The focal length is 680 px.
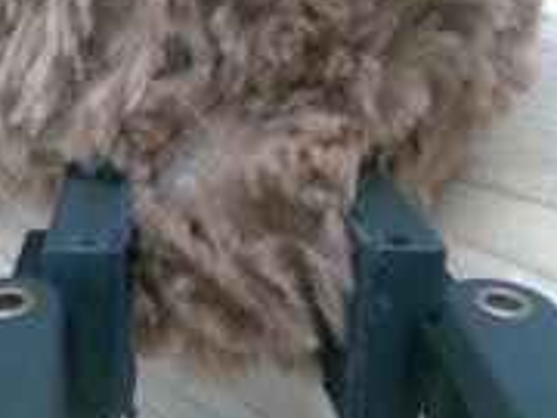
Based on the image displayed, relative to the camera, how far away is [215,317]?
8.2cm

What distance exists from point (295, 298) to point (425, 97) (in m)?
0.03

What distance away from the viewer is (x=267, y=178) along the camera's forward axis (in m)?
0.08

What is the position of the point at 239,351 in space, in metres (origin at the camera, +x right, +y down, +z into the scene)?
(-0.005, 0.017, 0.084)

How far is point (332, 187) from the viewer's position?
0.08m

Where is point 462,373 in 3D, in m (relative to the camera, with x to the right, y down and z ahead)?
(0.016, 0.015, 0.067)

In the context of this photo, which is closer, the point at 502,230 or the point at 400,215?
the point at 400,215

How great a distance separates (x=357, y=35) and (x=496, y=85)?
0.097 ft

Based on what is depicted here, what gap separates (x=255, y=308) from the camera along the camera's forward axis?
8.1cm

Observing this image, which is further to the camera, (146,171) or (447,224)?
(447,224)

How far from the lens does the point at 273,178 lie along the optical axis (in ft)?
0.25

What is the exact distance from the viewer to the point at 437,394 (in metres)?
0.07

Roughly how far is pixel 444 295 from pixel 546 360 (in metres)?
0.01

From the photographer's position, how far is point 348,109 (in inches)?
3.28

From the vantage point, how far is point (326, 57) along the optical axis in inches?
3.20

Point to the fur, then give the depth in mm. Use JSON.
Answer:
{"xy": [230, 35], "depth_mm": 77}
